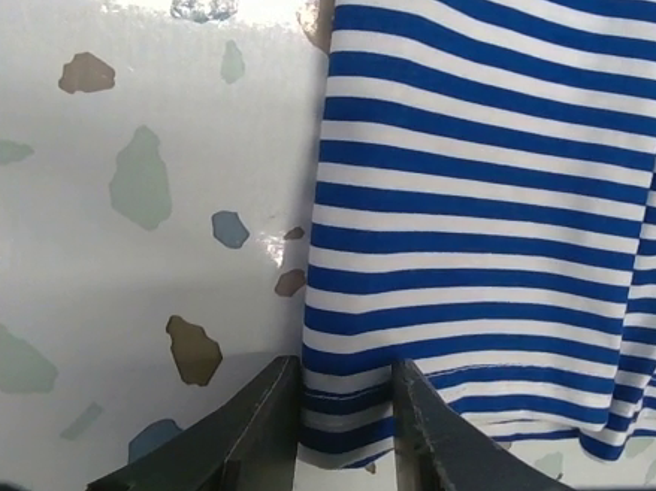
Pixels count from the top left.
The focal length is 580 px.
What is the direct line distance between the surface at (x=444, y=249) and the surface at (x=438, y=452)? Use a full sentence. Taking depth into account, the surface at (x=444, y=249) and the surface at (x=438, y=452) are 74 millimetres apart.
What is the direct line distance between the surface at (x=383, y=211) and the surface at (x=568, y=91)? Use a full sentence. Taking depth into account, the surface at (x=383, y=211) and the surface at (x=568, y=91) are 64 millimetres apart.
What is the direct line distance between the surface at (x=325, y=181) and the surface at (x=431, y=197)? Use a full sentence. Taking depth into account, the surface at (x=325, y=181) and the surface at (x=431, y=197) are 28 millimetres apart.
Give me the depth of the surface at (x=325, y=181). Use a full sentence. Measured from the camera, the surface at (x=325, y=181) is 136 millimetres away.
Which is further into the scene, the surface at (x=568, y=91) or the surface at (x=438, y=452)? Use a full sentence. Checking the surface at (x=568, y=91) against the surface at (x=438, y=452), the farther from the camera turns out to be the surface at (x=568, y=91).
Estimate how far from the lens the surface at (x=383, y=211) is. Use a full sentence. The distance from the camera to the surface at (x=383, y=211) is 138 millimetres.
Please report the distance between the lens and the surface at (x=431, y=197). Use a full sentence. The picture puts the surface at (x=431, y=197) at a depth of 145 millimetres.
